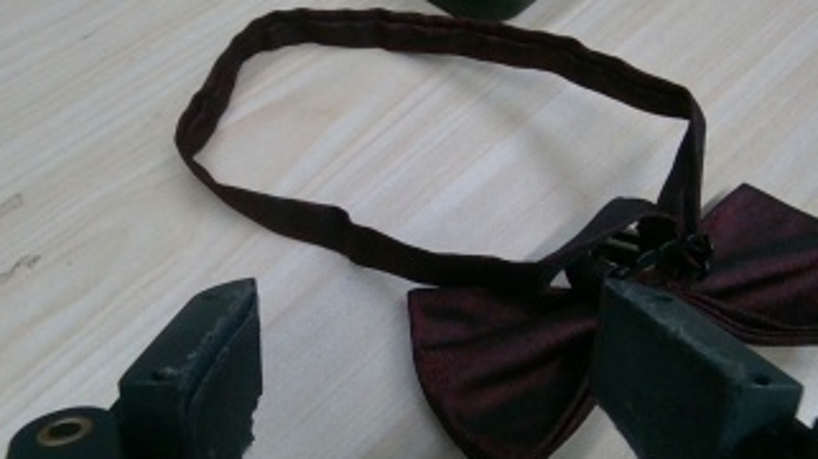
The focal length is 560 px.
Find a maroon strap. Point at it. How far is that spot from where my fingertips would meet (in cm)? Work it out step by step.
Where the fingertips would meet: pixel (427, 320), depth ≈ 11.4 cm
Maroon strap: pixel (411, 34), depth ≈ 20.0 cm
Ahead = object depth - fingertip depth = 20.0 - 11.4 = 8.6 cm
Right of the fingertips ≈ 0.2 cm
Down from the fingertips ≈ -9.8 cm
Straight-line distance = √(ahead² + right² + down²) = √(8.6² + 0.2² + (-9.8)²) = 13.0 cm
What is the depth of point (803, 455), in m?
0.064
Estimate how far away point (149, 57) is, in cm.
21.3
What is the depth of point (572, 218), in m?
0.171
